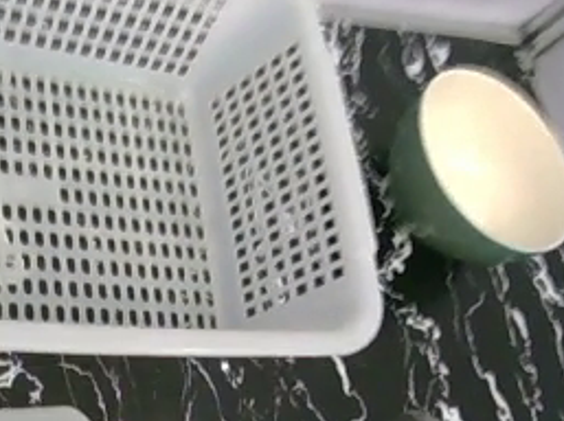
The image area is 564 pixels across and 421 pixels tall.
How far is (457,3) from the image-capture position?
34.31 inches

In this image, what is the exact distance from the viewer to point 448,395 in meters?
0.639

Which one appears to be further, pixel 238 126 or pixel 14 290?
pixel 238 126

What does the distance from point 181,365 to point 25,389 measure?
104 mm

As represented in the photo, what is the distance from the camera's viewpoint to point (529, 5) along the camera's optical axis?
0.931 meters

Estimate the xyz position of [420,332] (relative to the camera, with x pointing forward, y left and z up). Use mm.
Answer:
(653, -102, -91)

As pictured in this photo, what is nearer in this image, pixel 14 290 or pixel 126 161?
pixel 14 290

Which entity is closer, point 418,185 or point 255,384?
point 255,384

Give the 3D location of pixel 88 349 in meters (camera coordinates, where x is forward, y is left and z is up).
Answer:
(0.377, 0.087, -0.063)

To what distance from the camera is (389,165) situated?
2.254 feet

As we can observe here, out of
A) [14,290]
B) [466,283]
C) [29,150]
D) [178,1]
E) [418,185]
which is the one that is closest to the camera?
[14,290]

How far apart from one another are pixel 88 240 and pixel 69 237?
1.3 cm

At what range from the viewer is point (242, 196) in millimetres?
567

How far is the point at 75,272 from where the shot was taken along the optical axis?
0.503m

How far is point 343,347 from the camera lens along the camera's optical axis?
0.462m

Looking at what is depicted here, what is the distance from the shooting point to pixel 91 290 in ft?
1.654

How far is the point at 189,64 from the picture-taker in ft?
1.982

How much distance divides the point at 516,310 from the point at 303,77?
0.965 ft

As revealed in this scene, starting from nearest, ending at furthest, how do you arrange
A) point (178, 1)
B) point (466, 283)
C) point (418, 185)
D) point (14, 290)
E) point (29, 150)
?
point (14, 290), point (29, 150), point (178, 1), point (418, 185), point (466, 283)

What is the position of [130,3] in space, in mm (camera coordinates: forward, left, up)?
(555, 97, 131)

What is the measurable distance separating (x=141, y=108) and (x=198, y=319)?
0.153 metres

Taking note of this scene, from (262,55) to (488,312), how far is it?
11.12 inches

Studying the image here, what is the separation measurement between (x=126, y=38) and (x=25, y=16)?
0.070m
